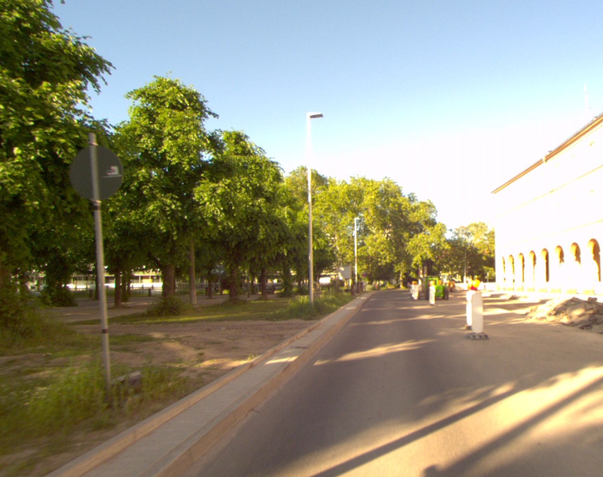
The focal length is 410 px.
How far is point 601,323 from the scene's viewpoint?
10.9 m

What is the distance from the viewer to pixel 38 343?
10945mm

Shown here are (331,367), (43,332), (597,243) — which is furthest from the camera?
(597,243)

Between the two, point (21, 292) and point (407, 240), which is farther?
point (407, 240)

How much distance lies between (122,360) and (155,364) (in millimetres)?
955

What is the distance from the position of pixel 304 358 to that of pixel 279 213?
22.9 m

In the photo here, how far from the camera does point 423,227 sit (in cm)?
7429

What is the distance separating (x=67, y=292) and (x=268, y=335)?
87.1ft

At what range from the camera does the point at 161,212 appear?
16.7m

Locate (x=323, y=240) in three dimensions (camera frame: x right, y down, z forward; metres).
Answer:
(2.70, 0.31, 44.58)

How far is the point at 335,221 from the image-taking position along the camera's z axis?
216 ft

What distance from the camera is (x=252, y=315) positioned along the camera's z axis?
18384 millimetres

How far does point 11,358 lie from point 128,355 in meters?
2.29

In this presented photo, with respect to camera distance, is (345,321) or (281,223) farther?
(281,223)

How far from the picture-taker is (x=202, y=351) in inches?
380

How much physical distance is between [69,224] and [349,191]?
53.7 metres

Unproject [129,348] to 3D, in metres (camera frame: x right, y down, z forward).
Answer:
(-3.93, 2.67, 10.71)

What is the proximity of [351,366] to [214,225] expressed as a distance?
36.7 feet

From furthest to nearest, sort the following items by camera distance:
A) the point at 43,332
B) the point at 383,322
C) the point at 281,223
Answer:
the point at 281,223 → the point at 383,322 → the point at 43,332

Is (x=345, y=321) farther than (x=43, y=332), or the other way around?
(x=345, y=321)

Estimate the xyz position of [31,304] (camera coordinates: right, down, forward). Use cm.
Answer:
(-646, 172, 1188)

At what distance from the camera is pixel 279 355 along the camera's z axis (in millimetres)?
8658

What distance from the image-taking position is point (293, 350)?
9.41 m
